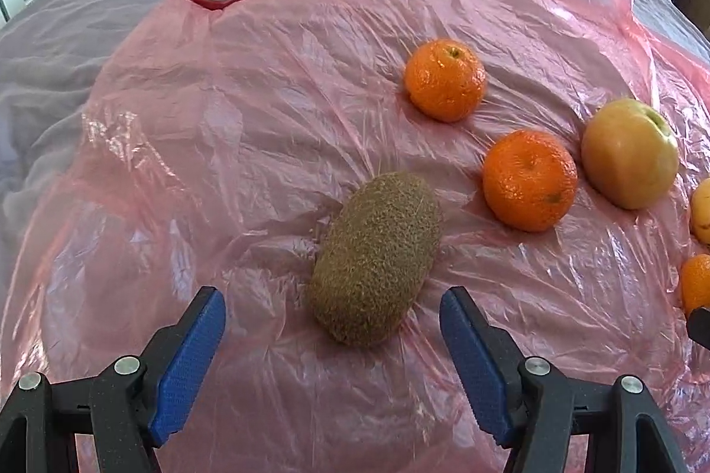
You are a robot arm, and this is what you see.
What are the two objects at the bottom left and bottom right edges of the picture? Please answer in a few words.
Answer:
Black and blue gripper fingers
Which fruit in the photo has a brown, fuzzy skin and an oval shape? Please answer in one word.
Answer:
Kiwi
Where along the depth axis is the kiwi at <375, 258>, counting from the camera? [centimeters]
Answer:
12.2
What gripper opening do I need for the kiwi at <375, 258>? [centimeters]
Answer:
4.0
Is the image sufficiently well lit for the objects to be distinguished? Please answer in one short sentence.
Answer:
Yes, the scene is well lit and the objects are clearly distinguishable.
